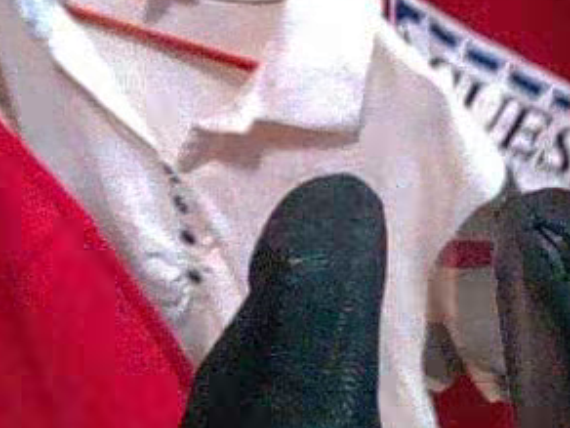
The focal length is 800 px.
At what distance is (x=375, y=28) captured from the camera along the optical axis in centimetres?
31.7

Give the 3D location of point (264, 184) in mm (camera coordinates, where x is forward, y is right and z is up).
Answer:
(393, -9, 14)

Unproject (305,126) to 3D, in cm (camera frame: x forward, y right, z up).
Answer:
(34.9, 0.9, 3.9)

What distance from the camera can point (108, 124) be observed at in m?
0.441

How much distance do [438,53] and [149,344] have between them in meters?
0.232

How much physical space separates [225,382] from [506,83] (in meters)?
0.395

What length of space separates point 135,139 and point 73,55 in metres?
0.054

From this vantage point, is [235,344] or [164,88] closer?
[235,344]

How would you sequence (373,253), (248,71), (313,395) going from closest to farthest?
(313,395)
(373,253)
(248,71)

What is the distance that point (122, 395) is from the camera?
329mm

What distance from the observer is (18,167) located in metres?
0.296

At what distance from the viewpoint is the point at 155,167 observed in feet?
1.453

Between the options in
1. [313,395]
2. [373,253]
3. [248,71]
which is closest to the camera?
[313,395]

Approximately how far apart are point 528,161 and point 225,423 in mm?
406

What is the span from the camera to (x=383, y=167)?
350mm

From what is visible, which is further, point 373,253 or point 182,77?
point 182,77

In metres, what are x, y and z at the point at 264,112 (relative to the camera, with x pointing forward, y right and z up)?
(0.352, -0.009, 0.045)

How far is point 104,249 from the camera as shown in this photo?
31.5cm

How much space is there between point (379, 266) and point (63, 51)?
1.195 ft

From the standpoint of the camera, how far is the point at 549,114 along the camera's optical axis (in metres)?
0.429

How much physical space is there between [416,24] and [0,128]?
0.804 feet

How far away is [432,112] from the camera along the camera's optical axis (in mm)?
321

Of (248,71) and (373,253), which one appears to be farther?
(248,71)
